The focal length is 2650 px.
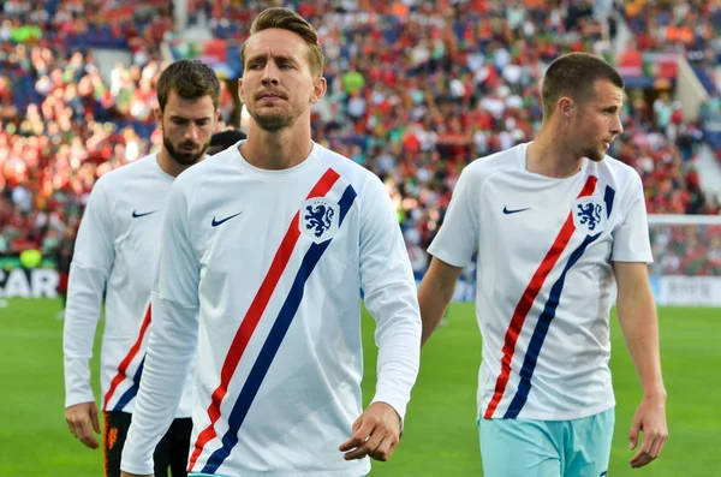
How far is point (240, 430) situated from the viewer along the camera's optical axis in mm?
7246

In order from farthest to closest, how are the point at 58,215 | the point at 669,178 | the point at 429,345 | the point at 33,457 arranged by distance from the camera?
the point at 669,178, the point at 58,215, the point at 429,345, the point at 33,457

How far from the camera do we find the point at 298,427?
284 inches

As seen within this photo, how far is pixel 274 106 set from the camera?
7117mm

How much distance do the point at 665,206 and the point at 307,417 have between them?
6106 centimetres

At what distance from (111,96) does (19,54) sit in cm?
272

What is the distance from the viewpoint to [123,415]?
412 inches

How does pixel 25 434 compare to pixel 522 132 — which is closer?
pixel 25 434

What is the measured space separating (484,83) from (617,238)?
68.3 meters

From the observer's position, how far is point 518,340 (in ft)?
32.2

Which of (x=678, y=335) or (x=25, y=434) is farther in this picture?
(x=678, y=335)

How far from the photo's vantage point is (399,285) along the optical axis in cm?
719

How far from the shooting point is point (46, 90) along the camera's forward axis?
6844cm

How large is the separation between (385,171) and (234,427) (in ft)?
200

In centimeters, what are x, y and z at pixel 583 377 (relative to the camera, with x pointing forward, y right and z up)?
(973, 82, -51)

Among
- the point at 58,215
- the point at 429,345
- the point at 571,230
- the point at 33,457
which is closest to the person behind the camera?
the point at 571,230

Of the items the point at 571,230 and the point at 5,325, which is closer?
the point at 571,230

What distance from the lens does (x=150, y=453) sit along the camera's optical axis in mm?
7734

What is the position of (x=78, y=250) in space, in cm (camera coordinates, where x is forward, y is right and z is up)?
(1055, -112, -5)

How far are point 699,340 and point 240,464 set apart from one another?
3449 centimetres

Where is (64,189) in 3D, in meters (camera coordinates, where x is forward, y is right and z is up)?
(61.56, -6.89, 1.15)

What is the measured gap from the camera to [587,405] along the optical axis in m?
9.69

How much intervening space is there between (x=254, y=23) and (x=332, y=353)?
0.98m
